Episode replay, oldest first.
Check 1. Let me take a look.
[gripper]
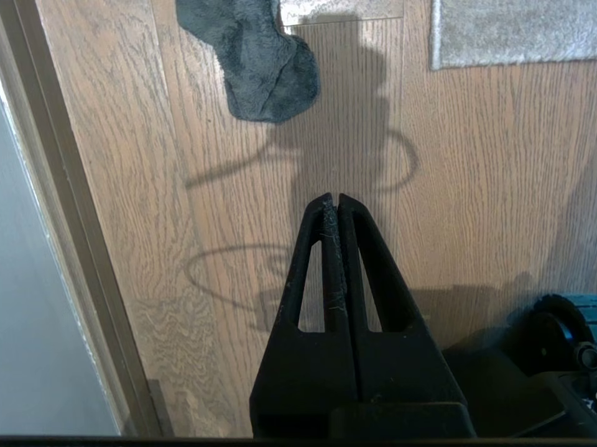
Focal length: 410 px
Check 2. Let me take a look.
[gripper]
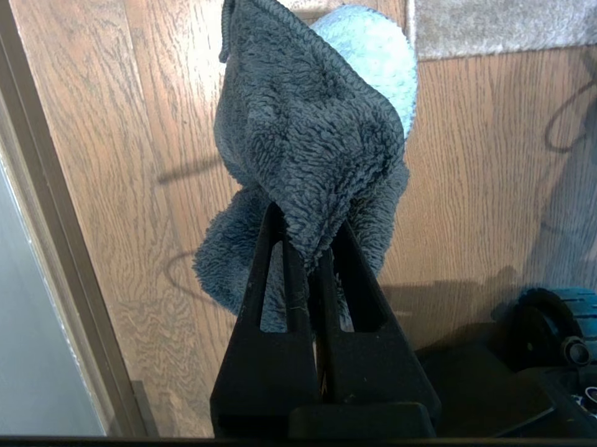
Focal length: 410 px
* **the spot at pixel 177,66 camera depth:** 42.8 cm
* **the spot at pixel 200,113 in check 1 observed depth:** 45.8 cm
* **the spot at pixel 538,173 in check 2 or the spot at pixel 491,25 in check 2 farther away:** The spot at pixel 538,173 in check 2
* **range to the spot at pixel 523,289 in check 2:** 56.2 cm
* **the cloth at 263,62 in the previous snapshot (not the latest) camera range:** 36.2 cm
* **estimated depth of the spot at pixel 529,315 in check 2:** 51.4 cm
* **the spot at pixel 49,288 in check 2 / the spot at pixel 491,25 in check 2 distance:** 55.1 cm
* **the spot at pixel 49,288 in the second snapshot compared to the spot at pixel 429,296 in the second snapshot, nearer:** The spot at pixel 49,288 in the second snapshot
